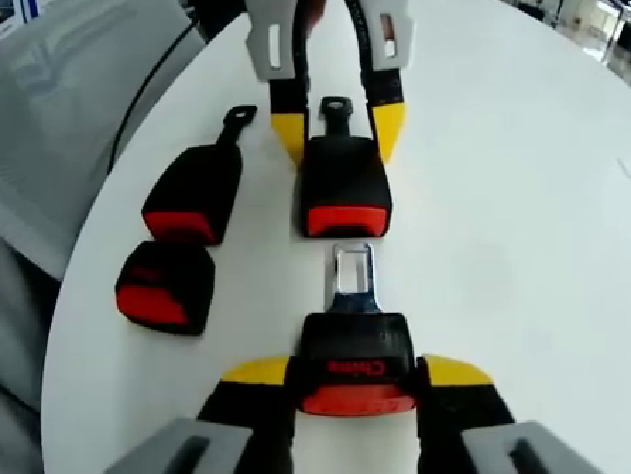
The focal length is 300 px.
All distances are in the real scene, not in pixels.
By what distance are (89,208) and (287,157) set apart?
194 millimetres

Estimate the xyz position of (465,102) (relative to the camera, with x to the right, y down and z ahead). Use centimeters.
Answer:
(15.8, -14.6, 26.9)

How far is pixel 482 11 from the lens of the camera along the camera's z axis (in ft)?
2.08

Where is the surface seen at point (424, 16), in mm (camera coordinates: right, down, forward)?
(231, -497, 503)

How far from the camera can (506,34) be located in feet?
1.59

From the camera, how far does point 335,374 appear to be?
0.362 feet

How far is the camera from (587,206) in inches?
7.21

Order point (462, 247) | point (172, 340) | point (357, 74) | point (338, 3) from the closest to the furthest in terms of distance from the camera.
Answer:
point (172, 340) → point (462, 247) → point (357, 74) → point (338, 3)

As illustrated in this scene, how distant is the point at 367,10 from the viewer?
0.13 meters

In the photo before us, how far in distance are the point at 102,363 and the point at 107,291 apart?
4.9cm

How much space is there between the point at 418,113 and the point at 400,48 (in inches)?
4.88

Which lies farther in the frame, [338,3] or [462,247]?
[338,3]

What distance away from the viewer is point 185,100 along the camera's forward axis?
28.9 cm

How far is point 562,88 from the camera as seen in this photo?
0.33 m

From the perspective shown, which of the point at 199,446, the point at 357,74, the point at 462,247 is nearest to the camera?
the point at 199,446

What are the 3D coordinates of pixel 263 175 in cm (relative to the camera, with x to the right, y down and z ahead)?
(-3.8, -4.4, 21.1)

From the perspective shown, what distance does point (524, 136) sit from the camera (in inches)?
9.33

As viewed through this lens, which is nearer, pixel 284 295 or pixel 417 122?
pixel 284 295

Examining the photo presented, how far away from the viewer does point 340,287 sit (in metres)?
0.15

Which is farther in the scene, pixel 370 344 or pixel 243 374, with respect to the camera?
pixel 370 344

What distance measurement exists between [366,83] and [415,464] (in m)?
0.21

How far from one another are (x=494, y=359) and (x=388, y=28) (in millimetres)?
193

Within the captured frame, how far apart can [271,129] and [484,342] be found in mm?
225
